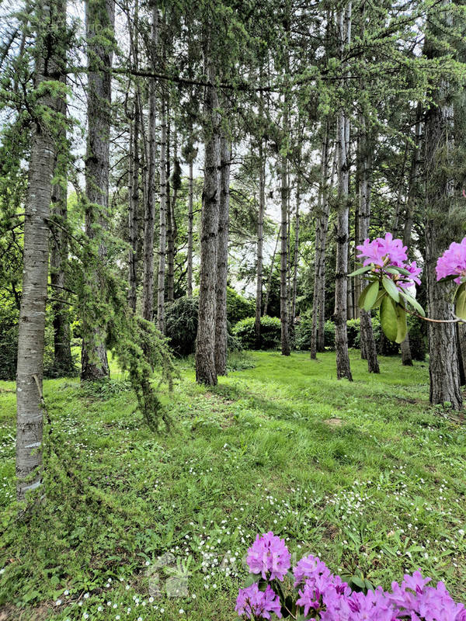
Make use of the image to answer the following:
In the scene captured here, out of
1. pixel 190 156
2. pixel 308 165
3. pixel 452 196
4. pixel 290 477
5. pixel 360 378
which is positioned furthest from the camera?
pixel 308 165

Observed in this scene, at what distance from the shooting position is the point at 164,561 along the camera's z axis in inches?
77.2

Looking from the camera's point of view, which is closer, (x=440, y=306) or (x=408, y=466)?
(x=408, y=466)

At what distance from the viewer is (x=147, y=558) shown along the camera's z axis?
1954 mm

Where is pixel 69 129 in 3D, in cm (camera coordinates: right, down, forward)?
(-98, -109, 177)

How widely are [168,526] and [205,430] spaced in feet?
4.85

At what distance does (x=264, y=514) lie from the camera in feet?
7.76

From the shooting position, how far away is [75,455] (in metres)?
1.89

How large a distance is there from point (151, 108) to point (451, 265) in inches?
302

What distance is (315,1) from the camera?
6.68 meters

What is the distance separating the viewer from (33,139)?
1.84m

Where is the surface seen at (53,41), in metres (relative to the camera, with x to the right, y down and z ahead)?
(-1.04, -1.56, 1.70)

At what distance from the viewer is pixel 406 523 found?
7.74ft

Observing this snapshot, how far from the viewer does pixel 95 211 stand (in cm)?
203

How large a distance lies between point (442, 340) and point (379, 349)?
811cm

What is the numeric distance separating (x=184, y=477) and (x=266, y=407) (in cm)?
222

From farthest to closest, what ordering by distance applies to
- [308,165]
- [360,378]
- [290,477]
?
1. [308,165]
2. [360,378]
3. [290,477]

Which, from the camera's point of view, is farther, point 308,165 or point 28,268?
point 308,165

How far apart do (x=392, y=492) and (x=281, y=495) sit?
108 centimetres

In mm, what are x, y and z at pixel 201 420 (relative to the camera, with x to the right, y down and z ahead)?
(-410, 1431, 3822)

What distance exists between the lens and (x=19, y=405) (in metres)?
1.81

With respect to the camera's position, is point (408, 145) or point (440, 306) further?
point (408, 145)

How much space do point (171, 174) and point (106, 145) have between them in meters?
7.70
